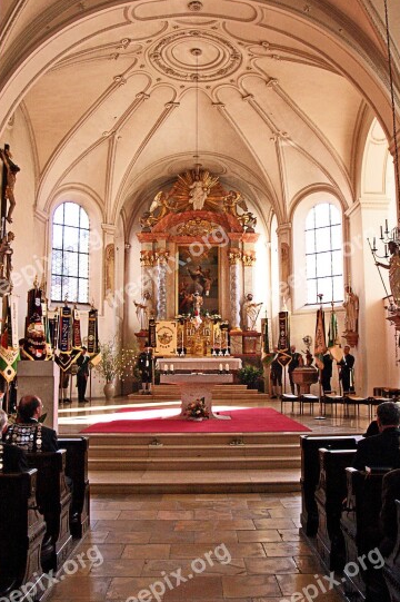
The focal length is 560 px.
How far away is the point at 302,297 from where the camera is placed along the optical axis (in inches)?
721

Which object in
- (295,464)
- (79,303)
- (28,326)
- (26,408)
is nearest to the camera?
(26,408)

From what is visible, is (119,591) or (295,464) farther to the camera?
(295,464)

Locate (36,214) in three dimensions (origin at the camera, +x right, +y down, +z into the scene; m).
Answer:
(-4.66, -2.46, 15.81)

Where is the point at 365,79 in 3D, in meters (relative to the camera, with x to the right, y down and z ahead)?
(3.26, -4.37, 11.06)

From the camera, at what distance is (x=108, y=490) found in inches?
271

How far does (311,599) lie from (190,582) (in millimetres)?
856

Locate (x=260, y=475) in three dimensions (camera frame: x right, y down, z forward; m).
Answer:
(0.80, 2.30, 7.36)

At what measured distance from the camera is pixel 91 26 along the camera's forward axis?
37.1 ft

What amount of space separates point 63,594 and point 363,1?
10.2 metres

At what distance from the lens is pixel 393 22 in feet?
33.1

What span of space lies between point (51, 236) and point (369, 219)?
30.7ft

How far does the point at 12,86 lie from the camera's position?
10.9 m

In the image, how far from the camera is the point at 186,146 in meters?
19.0

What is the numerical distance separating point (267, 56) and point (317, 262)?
6885 millimetres

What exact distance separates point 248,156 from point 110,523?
49.1ft

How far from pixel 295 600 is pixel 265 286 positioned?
16601 millimetres

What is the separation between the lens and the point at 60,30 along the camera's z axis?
10635mm

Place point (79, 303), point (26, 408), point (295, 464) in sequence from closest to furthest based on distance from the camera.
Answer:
1. point (26, 408)
2. point (295, 464)
3. point (79, 303)

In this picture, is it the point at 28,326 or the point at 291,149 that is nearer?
the point at 28,326

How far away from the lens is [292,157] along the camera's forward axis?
57.3 ft

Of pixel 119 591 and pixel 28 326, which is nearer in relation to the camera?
pixel 119 591

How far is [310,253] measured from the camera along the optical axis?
1825cm
